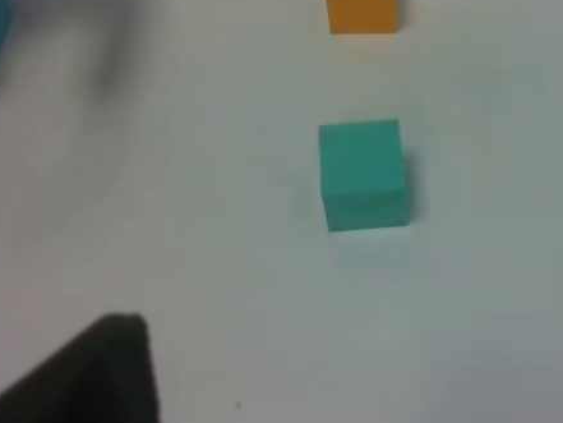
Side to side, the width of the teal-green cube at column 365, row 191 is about 4.0 centimetres.
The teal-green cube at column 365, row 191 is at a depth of 36.7 centimetres.
